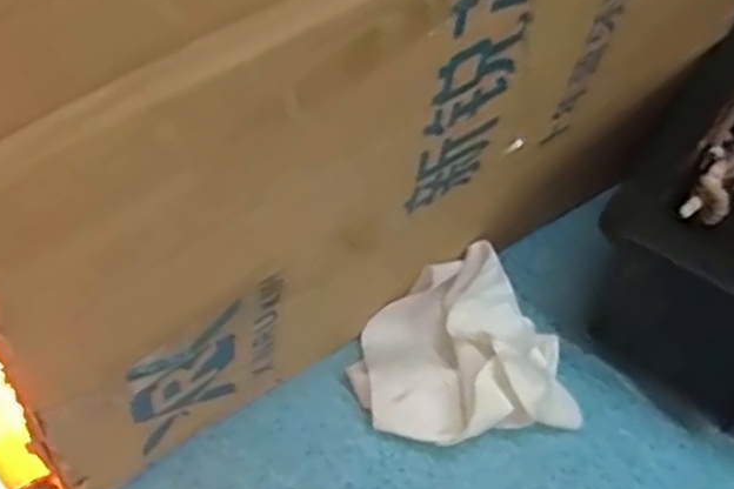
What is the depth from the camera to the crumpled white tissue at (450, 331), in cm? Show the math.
Edges: (346, 369), (557, 369)
True span across the view ≈ 9.9 cm
Span in pixels = 557 − 346 = 211 px
Focal length ≈ 880 px
Distance from the camera = focal length × true span ÷ span in pixels = 880 × 9.9 ÷ 211 = 41.3 cm
